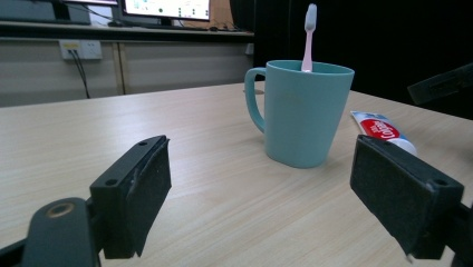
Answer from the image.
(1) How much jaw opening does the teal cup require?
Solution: 111 mm
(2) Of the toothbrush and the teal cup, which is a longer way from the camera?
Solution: the toothbrush
